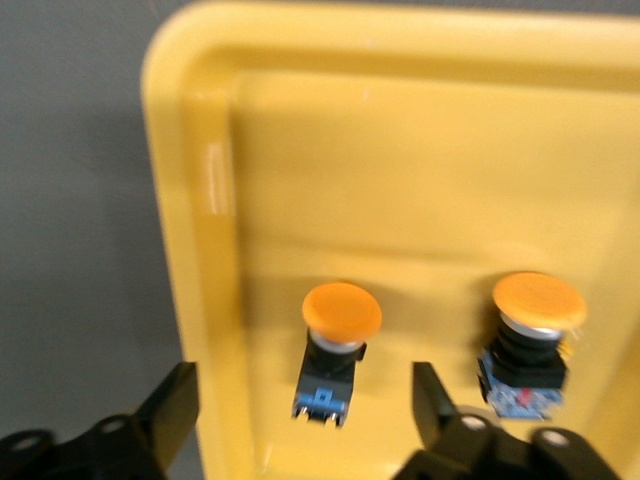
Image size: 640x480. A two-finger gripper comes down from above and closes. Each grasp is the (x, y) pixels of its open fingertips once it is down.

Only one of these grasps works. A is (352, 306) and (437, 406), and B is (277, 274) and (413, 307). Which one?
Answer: B

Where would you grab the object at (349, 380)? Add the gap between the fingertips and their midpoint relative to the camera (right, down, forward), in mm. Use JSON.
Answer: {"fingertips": [[290, 326], [381, 350]], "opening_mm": 54, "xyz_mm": [8, 56, 221]}

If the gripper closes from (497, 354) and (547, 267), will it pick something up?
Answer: No

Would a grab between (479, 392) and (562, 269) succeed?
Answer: Yes

